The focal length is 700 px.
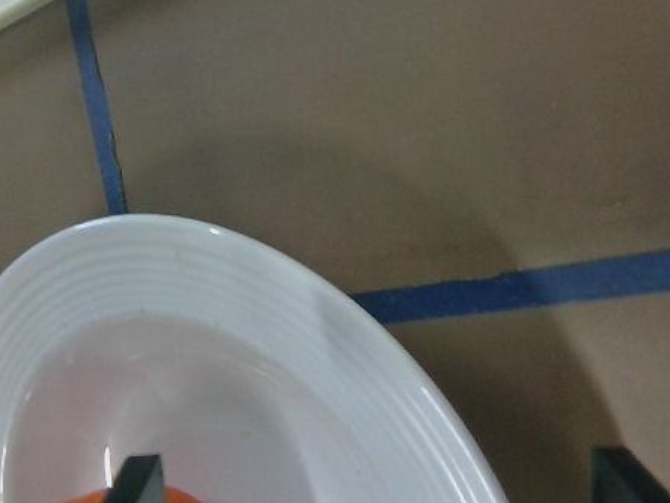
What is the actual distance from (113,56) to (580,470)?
0.193 meters

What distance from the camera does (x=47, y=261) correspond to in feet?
0.723

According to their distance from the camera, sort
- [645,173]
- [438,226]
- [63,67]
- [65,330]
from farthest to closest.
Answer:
[63,67] → [65,330] → [438,226] → [645,173]

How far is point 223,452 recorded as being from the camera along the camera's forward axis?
0.231 metres

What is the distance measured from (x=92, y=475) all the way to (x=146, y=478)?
0.134 metres

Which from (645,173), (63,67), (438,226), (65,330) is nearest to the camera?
(645,173)

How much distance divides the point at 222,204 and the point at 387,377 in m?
0.086

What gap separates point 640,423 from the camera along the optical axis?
0.566 feet

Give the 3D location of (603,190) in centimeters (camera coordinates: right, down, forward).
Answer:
(6.4, -1.5, 16.8)

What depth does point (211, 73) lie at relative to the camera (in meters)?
0.218

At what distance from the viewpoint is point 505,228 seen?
181 mm

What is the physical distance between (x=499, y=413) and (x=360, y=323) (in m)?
0.050

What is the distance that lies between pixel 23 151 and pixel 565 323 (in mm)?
207

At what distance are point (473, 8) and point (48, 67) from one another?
0.161m

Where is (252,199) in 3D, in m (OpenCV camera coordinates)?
(-0.026, -0.016, 0.218)

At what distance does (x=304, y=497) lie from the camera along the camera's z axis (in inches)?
8.60

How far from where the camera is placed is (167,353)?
8.70 inches

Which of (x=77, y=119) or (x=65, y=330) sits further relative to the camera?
(x=77, y=119)

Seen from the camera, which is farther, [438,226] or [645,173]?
[438,226]

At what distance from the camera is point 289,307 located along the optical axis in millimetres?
180

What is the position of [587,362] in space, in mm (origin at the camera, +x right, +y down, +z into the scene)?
(62, 27, 176)

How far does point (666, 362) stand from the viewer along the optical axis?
168 mm
